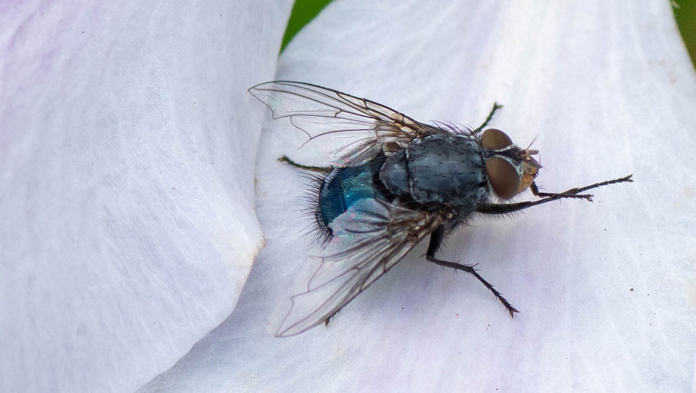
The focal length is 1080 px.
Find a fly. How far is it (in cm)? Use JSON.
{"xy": [394, 189], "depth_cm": 5.1}
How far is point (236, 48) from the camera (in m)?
0.051
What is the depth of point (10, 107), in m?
0.043
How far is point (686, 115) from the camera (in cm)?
5.1
